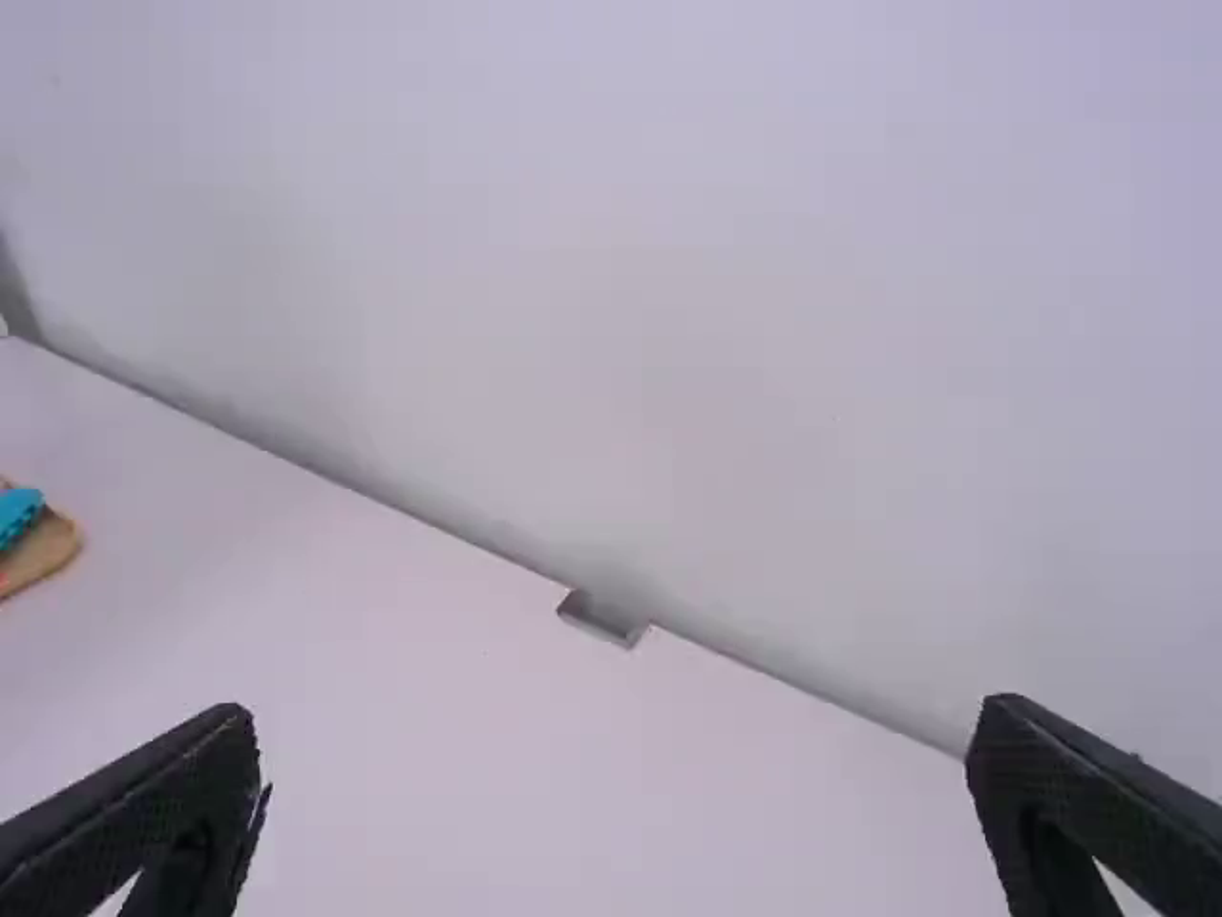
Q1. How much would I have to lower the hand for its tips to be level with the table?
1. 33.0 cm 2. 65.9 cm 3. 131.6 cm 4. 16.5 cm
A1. 1

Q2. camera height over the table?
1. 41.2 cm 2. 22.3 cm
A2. 1

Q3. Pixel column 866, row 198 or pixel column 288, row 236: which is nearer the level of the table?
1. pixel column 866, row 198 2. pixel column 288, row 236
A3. 2

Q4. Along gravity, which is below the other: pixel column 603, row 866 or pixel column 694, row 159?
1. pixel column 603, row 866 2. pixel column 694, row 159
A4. 1

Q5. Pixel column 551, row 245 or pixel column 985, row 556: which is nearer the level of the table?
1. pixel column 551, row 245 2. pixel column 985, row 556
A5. 2

